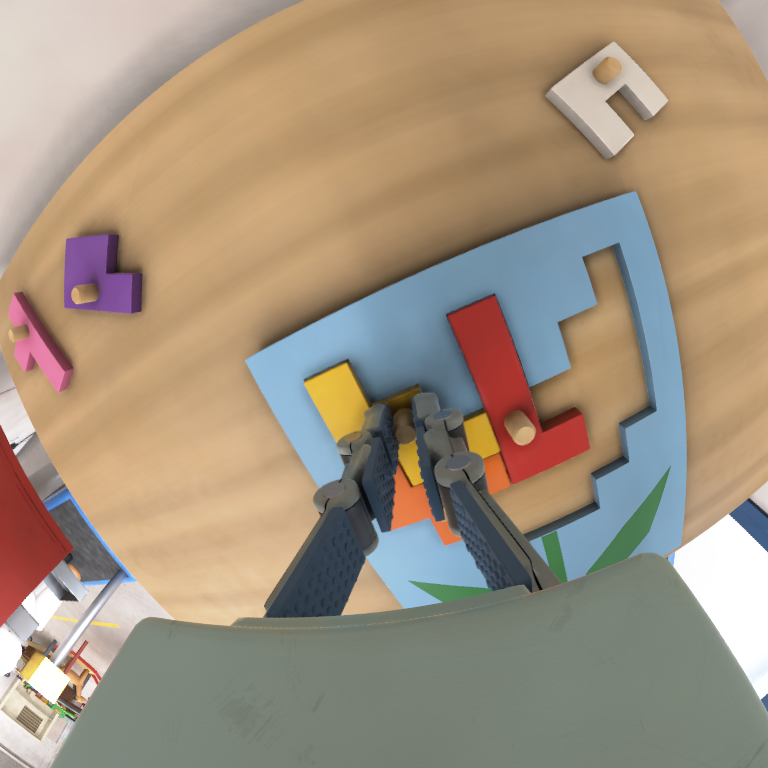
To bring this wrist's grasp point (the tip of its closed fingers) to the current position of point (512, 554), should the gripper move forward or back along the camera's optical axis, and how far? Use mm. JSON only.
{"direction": "back", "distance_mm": 102}

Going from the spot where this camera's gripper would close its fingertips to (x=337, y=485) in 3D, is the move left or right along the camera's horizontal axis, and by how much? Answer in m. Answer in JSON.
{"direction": "left", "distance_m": 0.026}

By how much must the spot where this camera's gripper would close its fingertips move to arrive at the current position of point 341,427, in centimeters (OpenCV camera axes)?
(-3.4, -0.1, 2.5)

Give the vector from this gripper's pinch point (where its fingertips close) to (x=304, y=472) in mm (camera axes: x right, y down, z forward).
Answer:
(-64, 35, 63)

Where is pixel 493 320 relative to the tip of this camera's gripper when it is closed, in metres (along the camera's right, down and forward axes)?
(0.046, -0.058, 0.005)

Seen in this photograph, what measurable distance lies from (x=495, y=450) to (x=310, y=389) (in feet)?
0.357

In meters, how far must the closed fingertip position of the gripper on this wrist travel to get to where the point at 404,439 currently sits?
0.004

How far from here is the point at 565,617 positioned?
0.032m

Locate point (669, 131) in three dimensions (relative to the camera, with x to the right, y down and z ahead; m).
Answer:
(0.200, -0.177, 0.144)

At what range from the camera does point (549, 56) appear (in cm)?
13.9

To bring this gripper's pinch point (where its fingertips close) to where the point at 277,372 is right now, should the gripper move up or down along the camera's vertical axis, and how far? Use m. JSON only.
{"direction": "up", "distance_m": 0.031}

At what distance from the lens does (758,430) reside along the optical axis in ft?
0.667

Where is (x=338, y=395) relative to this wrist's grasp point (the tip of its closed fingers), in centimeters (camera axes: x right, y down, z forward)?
(-3.4, -1.9, 1.9)

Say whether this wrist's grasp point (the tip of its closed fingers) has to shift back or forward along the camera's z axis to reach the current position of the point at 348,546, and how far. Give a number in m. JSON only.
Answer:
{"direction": "back", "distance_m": 0.068}

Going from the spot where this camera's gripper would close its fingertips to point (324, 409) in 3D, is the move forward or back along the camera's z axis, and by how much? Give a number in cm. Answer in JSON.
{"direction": "forward", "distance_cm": 2.2}

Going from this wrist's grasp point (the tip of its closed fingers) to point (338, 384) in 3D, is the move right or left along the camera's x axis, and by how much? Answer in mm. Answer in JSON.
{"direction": "left", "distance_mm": 34}

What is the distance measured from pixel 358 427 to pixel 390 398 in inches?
0.94

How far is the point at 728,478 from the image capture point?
219mm

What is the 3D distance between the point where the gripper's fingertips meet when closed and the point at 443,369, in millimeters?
43
